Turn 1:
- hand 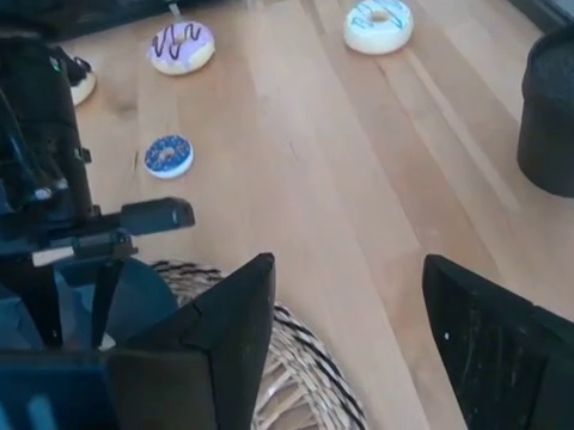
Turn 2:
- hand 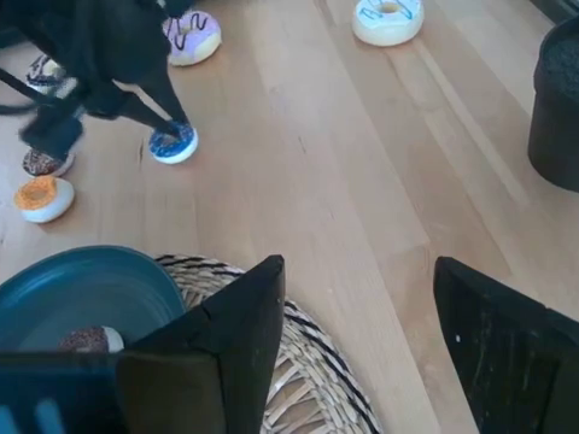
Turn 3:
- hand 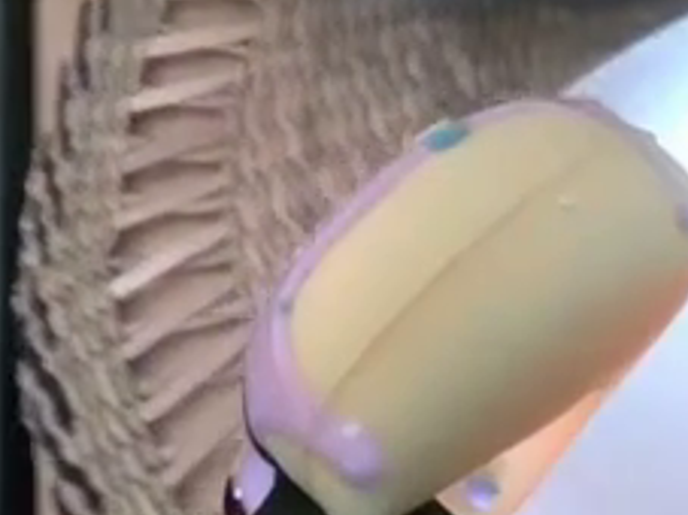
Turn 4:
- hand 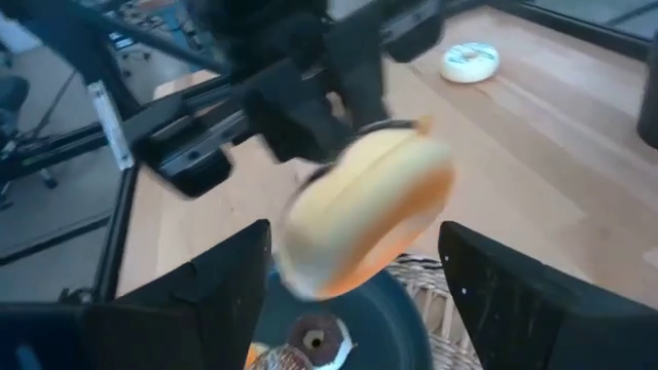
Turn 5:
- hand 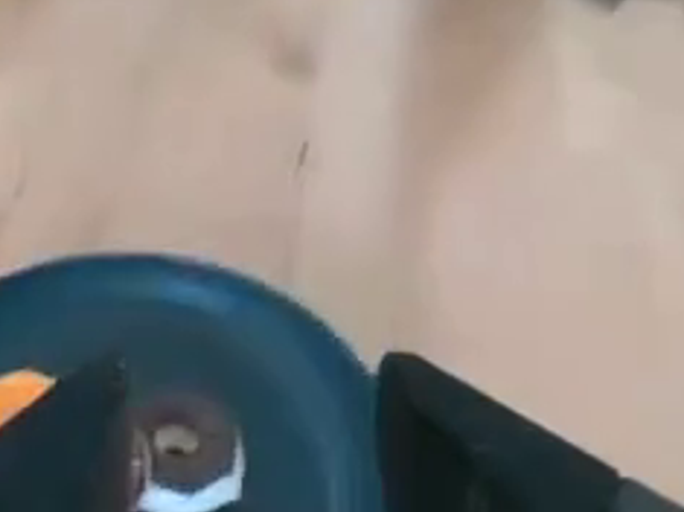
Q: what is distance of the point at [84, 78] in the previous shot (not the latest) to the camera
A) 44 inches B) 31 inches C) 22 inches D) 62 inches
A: C
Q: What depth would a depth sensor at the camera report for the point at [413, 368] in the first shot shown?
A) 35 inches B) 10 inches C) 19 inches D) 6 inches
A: B
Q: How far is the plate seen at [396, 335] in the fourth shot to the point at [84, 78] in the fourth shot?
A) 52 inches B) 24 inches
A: B
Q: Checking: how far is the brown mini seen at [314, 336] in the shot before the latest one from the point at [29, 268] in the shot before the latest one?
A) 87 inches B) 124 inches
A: A
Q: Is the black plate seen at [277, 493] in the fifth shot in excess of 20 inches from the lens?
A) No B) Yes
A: A
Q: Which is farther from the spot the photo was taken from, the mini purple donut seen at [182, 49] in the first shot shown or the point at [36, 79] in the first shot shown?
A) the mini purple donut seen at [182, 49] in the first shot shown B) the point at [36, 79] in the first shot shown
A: A
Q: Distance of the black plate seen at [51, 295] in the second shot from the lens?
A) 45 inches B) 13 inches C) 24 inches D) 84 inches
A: B
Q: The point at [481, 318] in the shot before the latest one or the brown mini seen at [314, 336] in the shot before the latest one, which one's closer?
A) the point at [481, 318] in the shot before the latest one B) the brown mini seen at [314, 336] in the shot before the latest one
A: A
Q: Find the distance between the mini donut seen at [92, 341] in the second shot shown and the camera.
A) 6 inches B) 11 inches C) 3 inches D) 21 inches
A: B
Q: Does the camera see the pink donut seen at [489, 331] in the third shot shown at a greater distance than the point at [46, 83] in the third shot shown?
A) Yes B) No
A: B
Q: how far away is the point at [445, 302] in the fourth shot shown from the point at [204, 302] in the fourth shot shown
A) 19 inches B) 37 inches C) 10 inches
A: C
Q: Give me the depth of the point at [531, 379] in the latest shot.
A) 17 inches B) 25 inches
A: A
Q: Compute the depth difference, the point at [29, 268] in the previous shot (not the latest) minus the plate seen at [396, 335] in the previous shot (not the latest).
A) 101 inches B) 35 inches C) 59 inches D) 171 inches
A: C
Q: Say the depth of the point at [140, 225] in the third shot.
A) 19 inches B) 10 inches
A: B
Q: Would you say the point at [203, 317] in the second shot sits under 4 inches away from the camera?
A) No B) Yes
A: B
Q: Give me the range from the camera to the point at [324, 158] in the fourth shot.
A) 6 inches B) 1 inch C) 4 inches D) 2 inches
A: A
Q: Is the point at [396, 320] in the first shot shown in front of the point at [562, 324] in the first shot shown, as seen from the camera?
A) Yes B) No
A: B
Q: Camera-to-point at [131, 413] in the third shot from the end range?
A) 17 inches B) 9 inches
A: B
